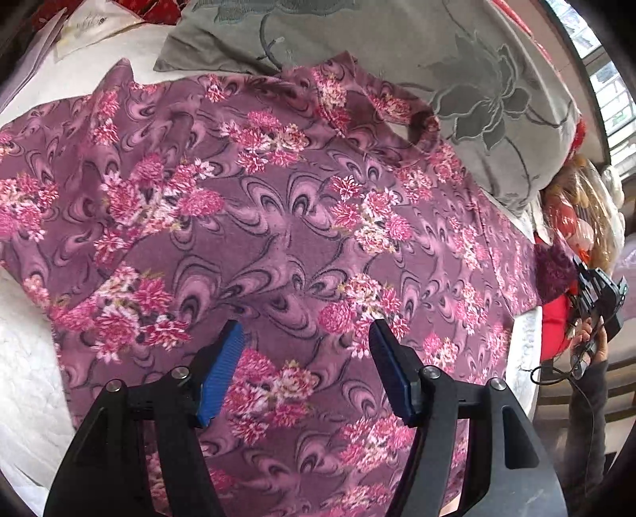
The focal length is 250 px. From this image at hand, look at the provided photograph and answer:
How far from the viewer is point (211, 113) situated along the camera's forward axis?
0.138 metres

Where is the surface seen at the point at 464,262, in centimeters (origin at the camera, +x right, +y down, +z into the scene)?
(16.0, 0.2, 21.5)

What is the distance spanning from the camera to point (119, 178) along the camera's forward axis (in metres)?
0.106

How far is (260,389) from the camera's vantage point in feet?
0.391

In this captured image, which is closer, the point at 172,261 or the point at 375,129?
the point at 172,261

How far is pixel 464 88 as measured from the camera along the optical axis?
0.601ft

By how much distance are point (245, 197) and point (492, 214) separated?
35.8 cm

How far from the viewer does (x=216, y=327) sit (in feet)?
0.391

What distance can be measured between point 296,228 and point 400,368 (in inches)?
3.96

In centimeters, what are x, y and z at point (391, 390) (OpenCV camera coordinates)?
(3.1, 4.9, 7.9)

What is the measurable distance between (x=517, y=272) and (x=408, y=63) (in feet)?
1.157

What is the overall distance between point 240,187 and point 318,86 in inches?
4.25

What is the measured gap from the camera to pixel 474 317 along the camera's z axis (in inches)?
8.11

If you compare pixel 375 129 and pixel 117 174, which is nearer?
pixel 117 174

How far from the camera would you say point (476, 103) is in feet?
0.638

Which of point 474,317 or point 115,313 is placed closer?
point 115,313

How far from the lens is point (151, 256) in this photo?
0.110 metres
